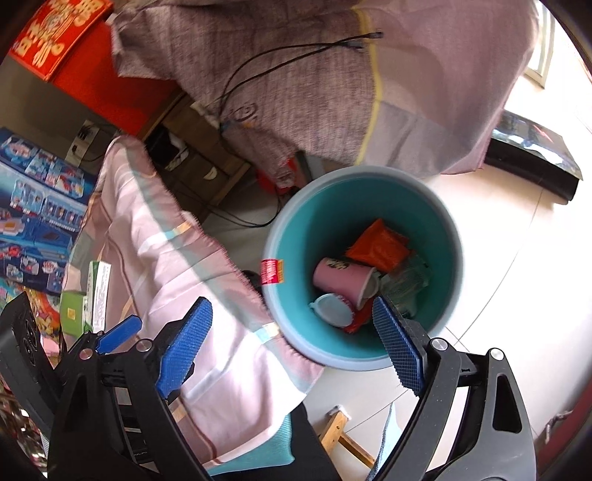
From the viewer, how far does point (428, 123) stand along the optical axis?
0.29 m

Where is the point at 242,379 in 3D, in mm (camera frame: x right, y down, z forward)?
(-47, 133, 180)

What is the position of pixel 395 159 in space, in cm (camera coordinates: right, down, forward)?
(18.1, -13.9, 35.7)

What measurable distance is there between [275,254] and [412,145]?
0.970 feet

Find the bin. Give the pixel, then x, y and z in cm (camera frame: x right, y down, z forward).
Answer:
(364,266), at (10.8, 4.4, 33.3)

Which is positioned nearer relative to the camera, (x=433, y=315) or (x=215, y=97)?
(x=433, y=315)

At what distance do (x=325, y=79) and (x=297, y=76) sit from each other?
1.74 inches

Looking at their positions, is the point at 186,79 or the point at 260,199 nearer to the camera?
the point at 186,79

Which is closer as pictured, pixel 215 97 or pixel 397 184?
pixel 397 184

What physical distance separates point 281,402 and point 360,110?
1.155 feet

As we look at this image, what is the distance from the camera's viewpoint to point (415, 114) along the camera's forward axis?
28.1 cm

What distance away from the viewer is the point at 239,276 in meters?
0.27

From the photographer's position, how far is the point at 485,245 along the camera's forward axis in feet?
1.62

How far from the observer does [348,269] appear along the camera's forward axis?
0.33m

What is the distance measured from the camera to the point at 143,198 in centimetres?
30.0

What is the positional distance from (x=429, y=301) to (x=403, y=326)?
0.23 meters

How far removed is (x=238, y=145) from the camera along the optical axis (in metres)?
0.38

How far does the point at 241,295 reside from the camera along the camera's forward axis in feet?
0.83
